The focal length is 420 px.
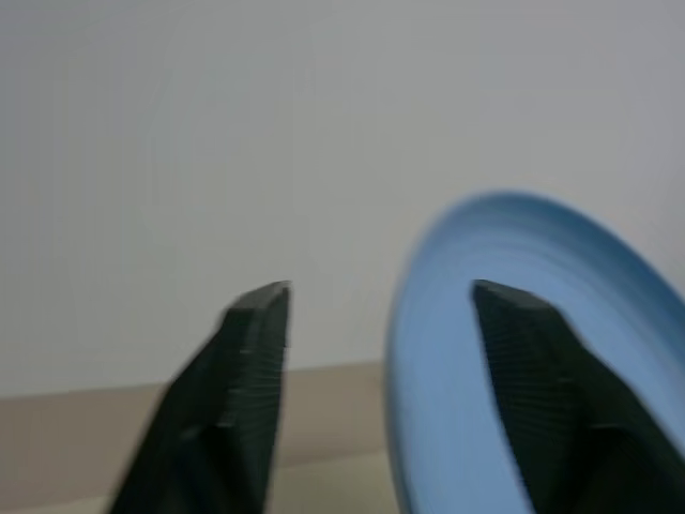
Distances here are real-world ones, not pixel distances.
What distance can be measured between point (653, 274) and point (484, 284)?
173 millimetres

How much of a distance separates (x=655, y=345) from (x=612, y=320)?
0.024 m

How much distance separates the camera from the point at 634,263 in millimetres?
218

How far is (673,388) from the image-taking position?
0.203 meters

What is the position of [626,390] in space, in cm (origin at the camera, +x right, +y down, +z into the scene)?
(4.5, 2.1, 6.7)

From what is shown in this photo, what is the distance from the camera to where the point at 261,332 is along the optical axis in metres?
0.075

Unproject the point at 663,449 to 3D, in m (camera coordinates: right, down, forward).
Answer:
(0.048, 0.029, 0.063)

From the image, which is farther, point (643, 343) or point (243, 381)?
point (643, 343)

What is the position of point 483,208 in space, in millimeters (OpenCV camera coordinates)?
(65, -22, 193)

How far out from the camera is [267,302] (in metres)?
0.083

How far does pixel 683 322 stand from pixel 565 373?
0.638 feet

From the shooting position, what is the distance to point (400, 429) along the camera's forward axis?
0.330 ft

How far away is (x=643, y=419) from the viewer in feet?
0.211

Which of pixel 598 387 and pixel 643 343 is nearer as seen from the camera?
pixel 598 387

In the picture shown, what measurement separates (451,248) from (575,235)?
87mm

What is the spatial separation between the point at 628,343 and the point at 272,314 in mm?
208

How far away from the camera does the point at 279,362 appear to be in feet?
0.289

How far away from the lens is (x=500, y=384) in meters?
0.087

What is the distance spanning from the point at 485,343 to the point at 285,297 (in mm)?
47

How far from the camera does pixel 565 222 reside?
0.702 feet
